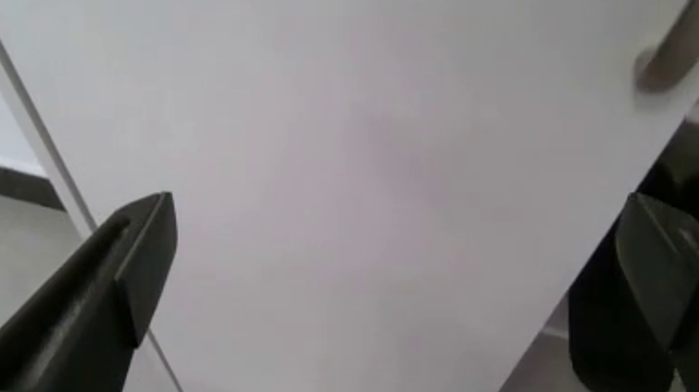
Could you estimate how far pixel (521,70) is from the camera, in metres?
0.236 metres
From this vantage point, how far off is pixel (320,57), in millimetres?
254 millimetres
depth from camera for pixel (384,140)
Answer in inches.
11.0 inches
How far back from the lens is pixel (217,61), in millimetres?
267 millimetres
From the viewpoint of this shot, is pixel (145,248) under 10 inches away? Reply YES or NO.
YES
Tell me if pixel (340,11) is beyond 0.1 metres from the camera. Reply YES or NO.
YES
